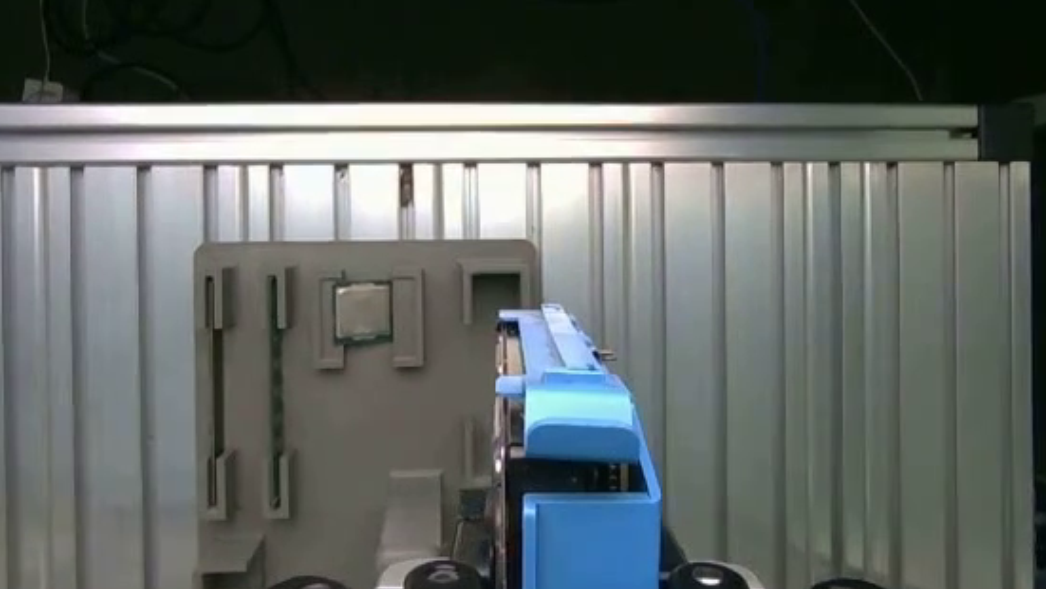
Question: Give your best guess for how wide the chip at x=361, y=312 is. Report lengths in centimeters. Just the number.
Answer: 3.4

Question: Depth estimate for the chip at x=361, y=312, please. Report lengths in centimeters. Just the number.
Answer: 45.2

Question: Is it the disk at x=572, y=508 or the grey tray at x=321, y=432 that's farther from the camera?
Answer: grey tray

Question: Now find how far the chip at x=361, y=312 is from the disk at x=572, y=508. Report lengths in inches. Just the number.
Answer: 14.2

